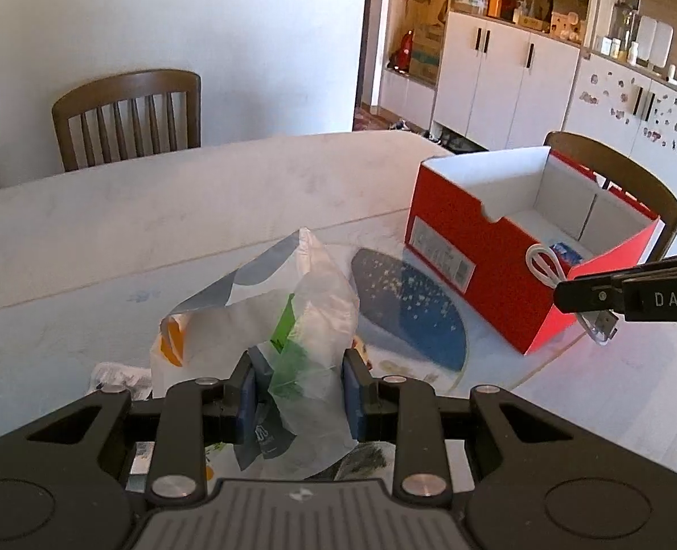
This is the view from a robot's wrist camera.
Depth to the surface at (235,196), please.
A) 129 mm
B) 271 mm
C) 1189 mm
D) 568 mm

D

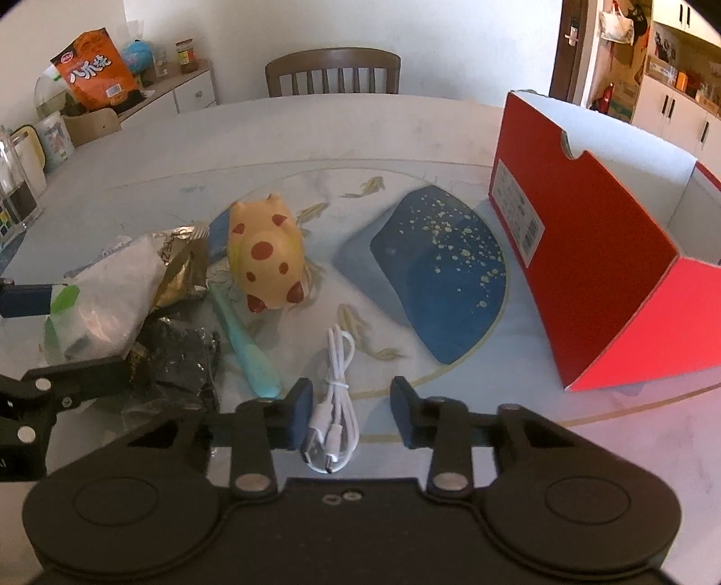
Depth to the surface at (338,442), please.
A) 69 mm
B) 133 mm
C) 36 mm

B

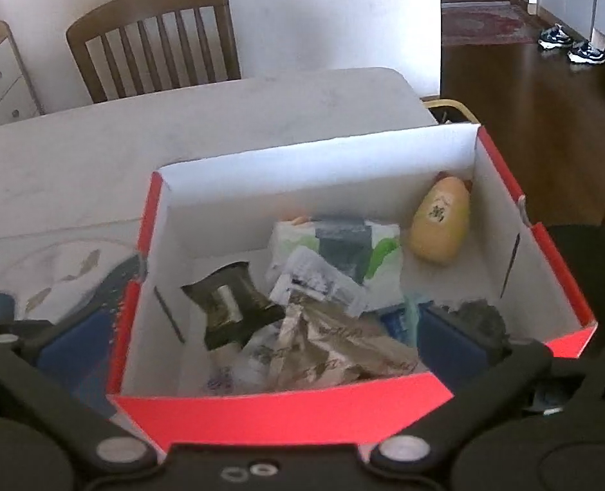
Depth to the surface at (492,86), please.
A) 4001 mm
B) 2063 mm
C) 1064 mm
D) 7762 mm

B

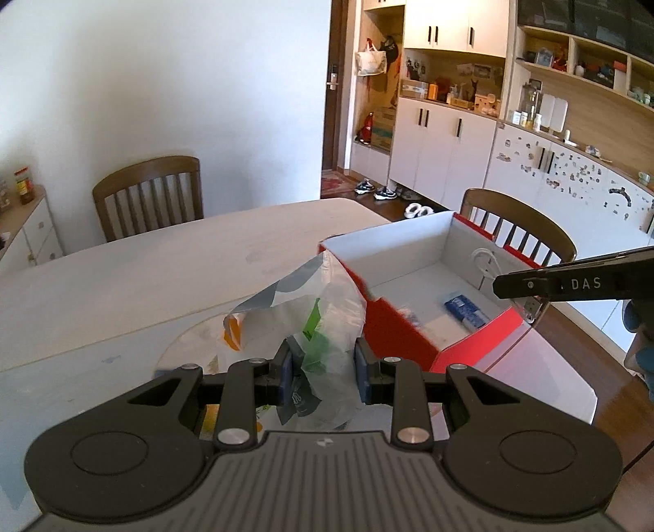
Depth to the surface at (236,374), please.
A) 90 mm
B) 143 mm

A

